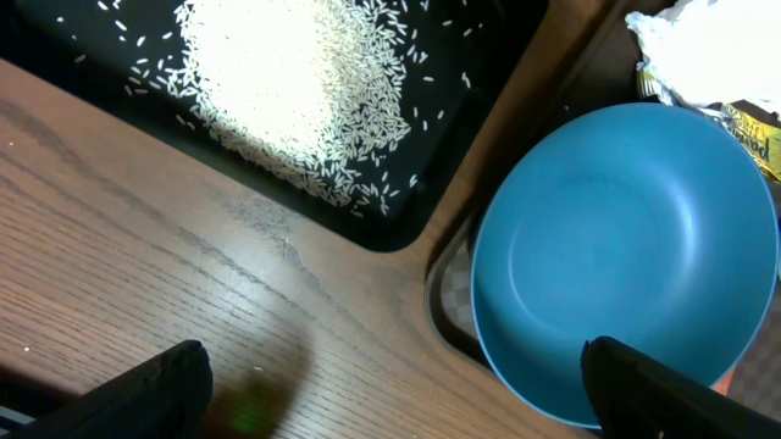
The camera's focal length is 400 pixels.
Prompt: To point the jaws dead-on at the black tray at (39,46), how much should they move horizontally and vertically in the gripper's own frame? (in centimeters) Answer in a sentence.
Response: The gripper should go 19.9 cm left and 6.3 cm up.

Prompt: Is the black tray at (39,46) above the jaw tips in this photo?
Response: Yes.

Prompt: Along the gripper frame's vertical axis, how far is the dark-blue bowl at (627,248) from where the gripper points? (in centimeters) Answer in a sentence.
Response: The gripper should go 7.1 cm down.

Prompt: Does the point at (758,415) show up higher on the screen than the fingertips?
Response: No.

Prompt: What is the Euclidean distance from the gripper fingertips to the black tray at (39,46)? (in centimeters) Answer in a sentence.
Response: Distance is 27.0 cm.

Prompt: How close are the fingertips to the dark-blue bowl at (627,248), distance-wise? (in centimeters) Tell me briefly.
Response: 25.6 cm away.

